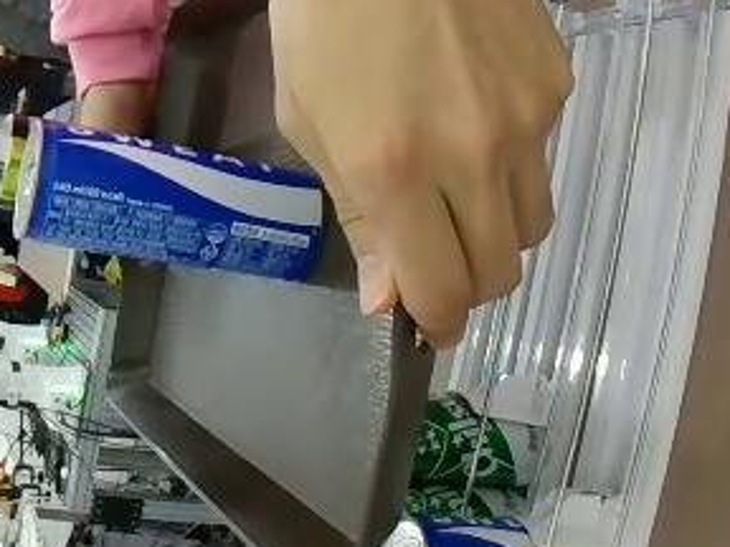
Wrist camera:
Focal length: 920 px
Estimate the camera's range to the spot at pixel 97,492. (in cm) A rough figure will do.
I'd estimate 271 centimetres.
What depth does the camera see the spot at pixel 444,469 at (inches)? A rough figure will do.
The depth is 21 inches.
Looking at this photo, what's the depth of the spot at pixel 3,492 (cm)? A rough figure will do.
Its depth is about 267 centimetres.
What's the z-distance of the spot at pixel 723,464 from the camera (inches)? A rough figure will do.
Roughly 18 inches from the viewpoint.
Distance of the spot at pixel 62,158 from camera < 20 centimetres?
Nope.
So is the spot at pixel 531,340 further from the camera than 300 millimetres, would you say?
Yep.
